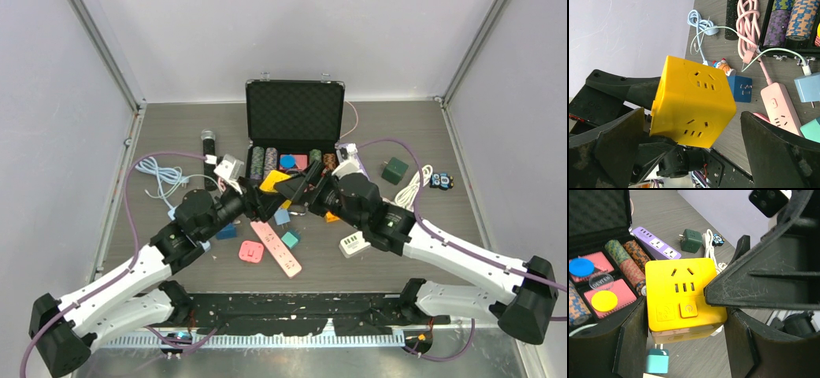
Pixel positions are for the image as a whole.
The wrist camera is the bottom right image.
Of the pair the yellow socket cube at <681, 274> and the surface at <707, 241>, the one farther out is the surface at <707, 241>.
Depth-wise, the surface at <713, 229> exceeds the surface at <588, 218> by 364 millimetres.
The picture puts the surface at <587, 199> at a depth of 377 millimetres.
The camera depth at the surface at <694, 355> is 398 millimetres.
Looking at the surface at <750, 281> and the surface at <676, 235>, the camera sits closer to the surface at <750, 281>.
The 3D distance between the surface at <694, 355> and the yellow socket cube at <681, 274> comes to 317 millimetres.
